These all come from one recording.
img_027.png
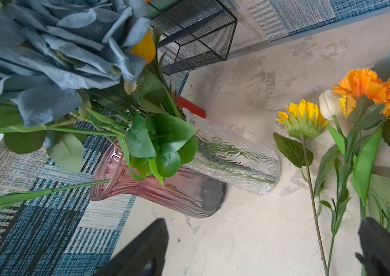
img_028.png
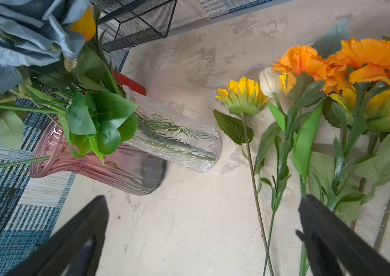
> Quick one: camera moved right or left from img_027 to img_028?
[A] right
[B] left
A
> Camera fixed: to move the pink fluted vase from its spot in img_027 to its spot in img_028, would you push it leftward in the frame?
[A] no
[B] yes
B
